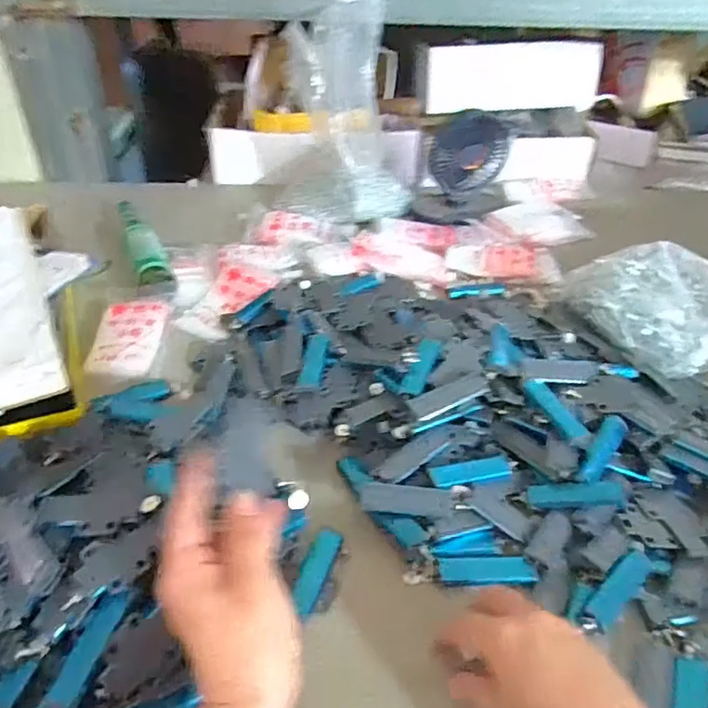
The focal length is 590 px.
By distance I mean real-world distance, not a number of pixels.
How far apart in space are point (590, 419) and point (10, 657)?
0.477 m

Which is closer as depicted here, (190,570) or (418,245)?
(190,570)

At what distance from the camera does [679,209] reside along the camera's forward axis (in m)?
1.049

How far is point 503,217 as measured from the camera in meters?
0.925

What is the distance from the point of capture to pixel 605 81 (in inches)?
47.68

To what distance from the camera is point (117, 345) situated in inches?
25.27

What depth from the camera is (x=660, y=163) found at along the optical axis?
1.139m

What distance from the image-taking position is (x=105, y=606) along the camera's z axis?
38.1 centimetres

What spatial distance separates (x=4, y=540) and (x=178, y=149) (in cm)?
117.3

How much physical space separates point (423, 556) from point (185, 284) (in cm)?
45.2

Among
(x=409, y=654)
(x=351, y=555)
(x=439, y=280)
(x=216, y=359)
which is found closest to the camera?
(x=409, y=654)

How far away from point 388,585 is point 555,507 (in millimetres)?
153

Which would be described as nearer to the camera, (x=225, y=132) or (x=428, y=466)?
(x=428, y=466)

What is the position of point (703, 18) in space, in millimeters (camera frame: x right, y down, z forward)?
(525, -505, 890)

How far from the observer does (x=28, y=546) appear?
1.317 ft

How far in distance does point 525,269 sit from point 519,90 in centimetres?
48.9

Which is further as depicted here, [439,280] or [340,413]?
[439,280]

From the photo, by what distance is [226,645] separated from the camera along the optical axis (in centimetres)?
31.3

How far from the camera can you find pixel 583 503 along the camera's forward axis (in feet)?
1.649

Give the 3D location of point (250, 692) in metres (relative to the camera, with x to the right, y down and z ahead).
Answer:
(-0.053, 0.174, 0.308)

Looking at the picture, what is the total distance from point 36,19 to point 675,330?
946 mm

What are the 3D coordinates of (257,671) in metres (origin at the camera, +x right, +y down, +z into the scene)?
(-0.050, 0.165, 0.312)

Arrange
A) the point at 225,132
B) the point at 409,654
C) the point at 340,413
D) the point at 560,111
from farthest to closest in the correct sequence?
1. the point at 560,111
2. the point at 225,132
3. the point at 340,413
4. the point at 409,654
